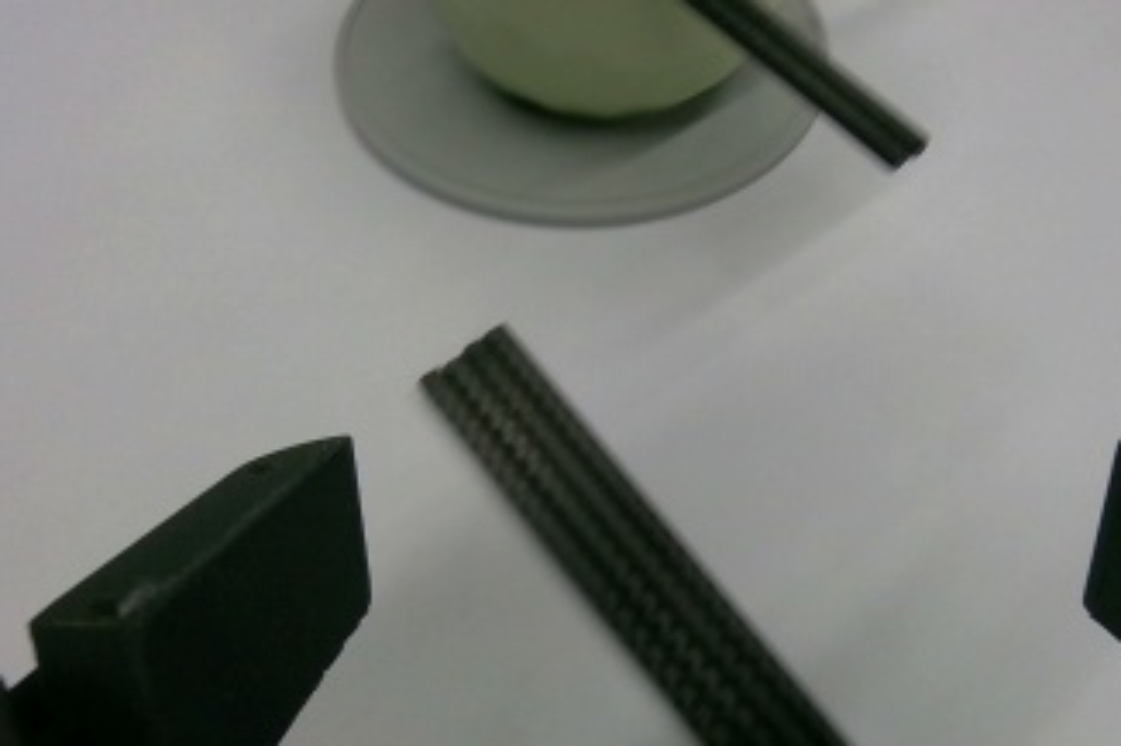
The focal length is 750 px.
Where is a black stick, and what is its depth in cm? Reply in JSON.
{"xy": [655, 596], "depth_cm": 15.7}
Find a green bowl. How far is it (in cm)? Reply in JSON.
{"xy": [596, 53], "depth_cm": 18.0}
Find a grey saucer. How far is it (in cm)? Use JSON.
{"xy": [448, 132], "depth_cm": 22.0}
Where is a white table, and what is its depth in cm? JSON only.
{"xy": [153, 293], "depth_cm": 19.4}
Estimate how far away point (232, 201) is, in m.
0.211
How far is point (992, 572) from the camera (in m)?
0.166
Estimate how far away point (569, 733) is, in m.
0.147
